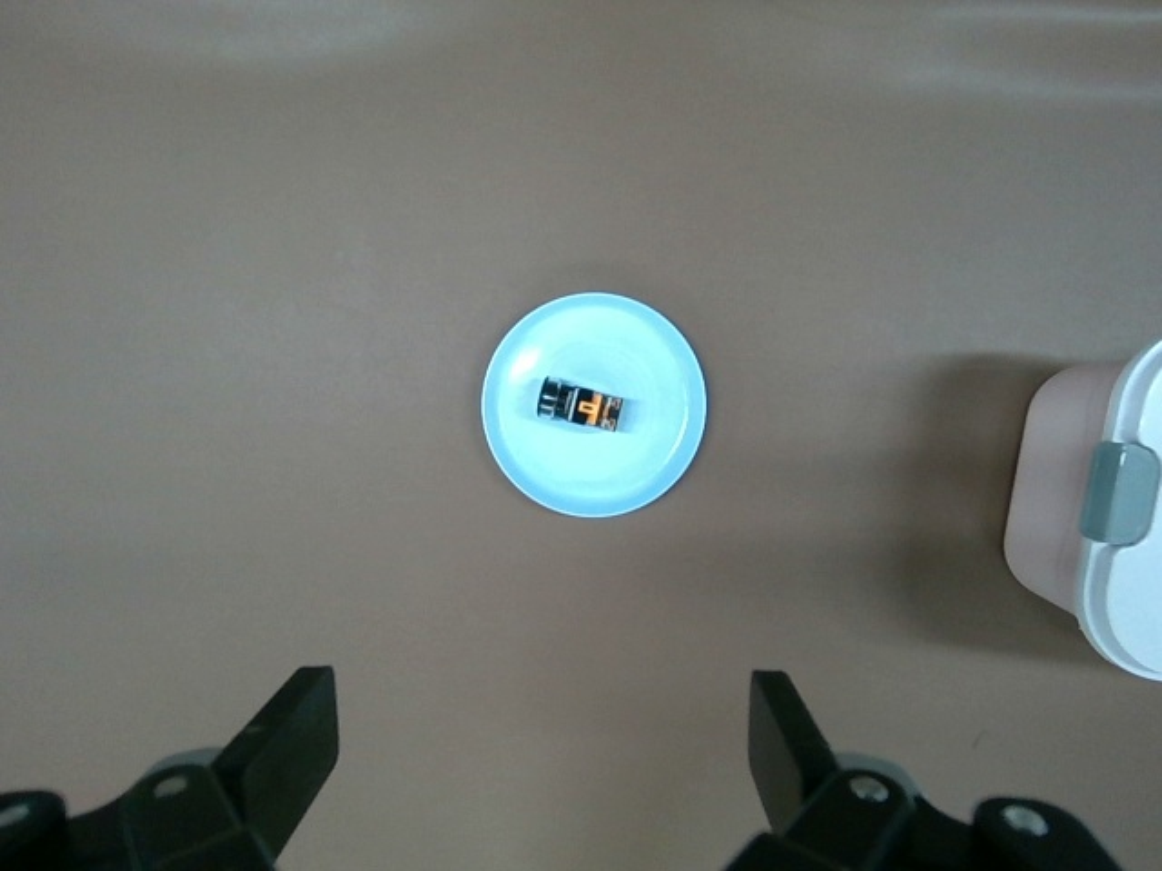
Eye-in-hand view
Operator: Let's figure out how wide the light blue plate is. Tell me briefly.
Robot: Looks like 18.6cm.
